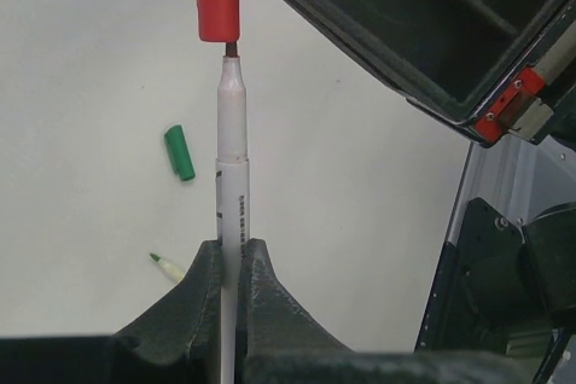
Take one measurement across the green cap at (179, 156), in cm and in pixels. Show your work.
Actual size ≈ 4.1 cm
Endpoints: (171, 127), (186, 180)
Size in the image = sqrt((186 - 171)^2 + (180 - 127)^2) = 55 px
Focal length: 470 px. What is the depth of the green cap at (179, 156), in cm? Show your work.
Depth = focal length * actual size / size in the image = 470 * 4.1 / 55 = 35.0 cm
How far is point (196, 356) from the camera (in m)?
0.069
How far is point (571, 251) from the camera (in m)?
0.327
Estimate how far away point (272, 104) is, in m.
0.416
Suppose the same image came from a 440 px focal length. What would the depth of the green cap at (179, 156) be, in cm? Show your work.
Depth = focal length * actual size / size in the image = 440 * 4.1 / 55 = 32.8 cm
